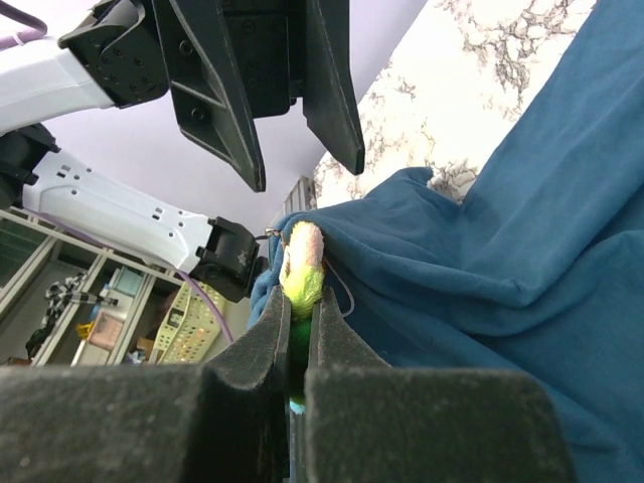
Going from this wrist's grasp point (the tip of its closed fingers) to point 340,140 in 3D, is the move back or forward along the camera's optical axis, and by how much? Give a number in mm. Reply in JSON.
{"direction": "forward", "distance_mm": 20}

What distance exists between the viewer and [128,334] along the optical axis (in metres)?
2.344

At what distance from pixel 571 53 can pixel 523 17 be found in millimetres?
101

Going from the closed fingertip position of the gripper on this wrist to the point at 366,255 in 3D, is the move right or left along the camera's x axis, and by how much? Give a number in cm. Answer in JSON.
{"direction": "right", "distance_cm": 2.5}

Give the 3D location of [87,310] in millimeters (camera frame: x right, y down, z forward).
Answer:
(-1415, 392, 2321)

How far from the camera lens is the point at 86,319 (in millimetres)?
2283

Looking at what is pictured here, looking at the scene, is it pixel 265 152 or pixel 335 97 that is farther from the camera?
pixel 265 152

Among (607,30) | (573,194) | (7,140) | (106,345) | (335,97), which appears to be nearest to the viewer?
(335,97)

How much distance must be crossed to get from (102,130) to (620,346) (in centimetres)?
78.3

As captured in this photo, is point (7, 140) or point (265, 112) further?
point (7, 140)

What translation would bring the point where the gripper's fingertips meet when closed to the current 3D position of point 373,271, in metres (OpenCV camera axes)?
(0.028, -0.007, 0.032)

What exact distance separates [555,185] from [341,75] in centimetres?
14.4

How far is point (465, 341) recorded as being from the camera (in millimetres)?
200

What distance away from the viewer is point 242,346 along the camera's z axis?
0.089m

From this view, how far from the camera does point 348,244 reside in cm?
17.2

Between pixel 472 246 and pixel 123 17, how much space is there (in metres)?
0.286

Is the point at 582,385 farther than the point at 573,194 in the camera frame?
No

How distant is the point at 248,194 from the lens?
80.3 centimetres

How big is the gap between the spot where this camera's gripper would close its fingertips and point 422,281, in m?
0.065

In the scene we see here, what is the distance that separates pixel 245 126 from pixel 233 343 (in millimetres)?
89

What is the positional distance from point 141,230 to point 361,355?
0.437 meters

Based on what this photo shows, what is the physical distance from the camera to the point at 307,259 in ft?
0.427

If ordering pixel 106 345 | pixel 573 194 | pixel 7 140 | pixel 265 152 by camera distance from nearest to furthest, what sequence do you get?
pixel 573 194 < pixel 7 140 < pixel 265 152 < pixel 106 345

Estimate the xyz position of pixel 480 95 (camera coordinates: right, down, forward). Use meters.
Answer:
(0.147, -0.141, 0.370)

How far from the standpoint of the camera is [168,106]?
0.682 metres

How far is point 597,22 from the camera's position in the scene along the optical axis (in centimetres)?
27.7

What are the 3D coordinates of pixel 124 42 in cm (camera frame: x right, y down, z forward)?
(-13.2, -13.3, 25.7)
